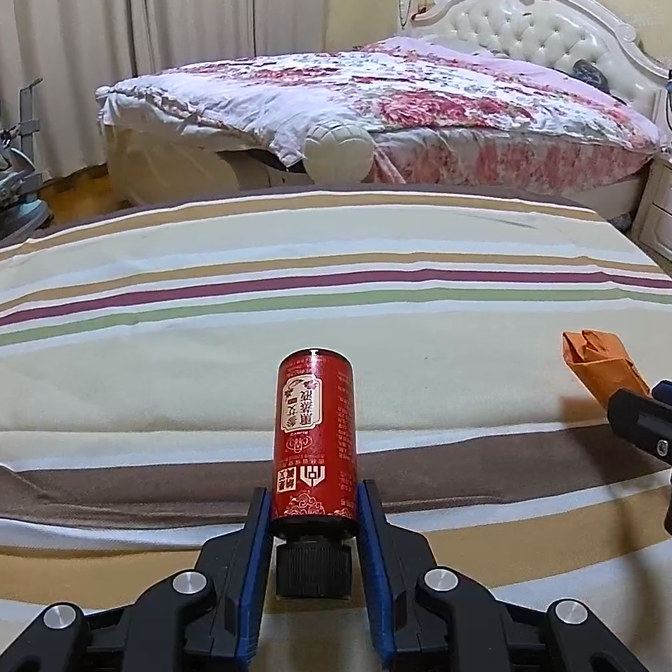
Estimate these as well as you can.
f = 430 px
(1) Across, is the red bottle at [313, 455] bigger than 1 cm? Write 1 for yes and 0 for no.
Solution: 1
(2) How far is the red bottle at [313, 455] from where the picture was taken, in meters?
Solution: 0.110
